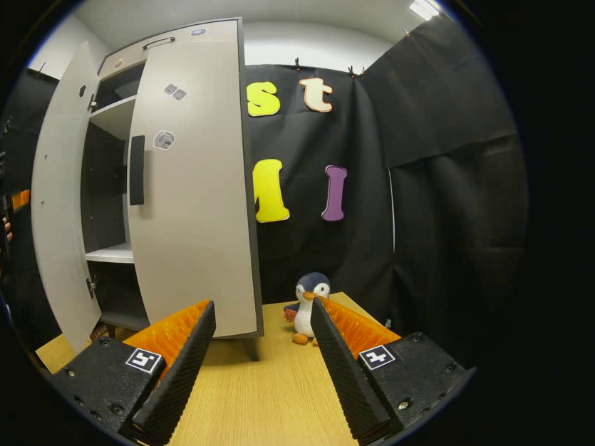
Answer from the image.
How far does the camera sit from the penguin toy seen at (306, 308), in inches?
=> It's roughly 20.0 inches from the lens.
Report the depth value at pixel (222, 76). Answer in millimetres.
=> That's 326 millimetres.
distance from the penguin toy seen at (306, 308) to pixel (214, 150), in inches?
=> Somewhere around 18.0 inches.
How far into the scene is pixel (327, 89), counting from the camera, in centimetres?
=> Roughly 87.6 centimetres.
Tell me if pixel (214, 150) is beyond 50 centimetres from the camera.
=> nope
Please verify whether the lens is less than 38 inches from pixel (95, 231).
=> yep
